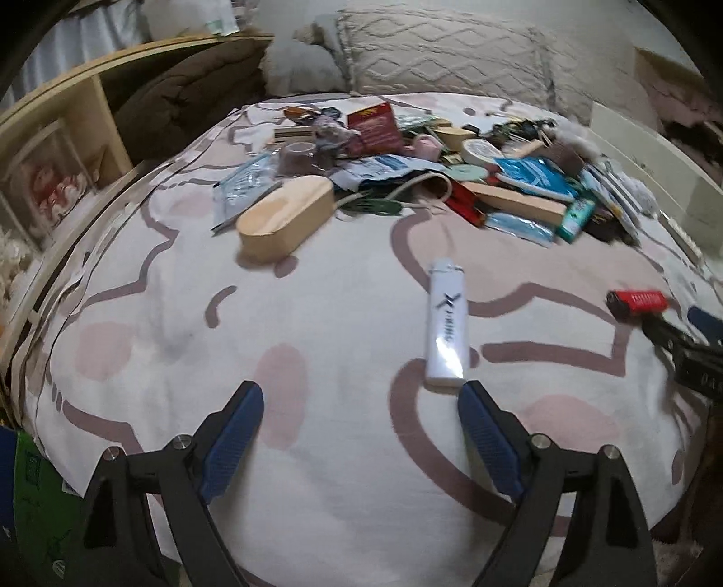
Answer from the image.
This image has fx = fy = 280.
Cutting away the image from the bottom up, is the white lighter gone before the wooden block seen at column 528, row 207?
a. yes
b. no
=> a
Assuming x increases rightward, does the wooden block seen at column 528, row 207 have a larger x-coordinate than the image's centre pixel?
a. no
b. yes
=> b
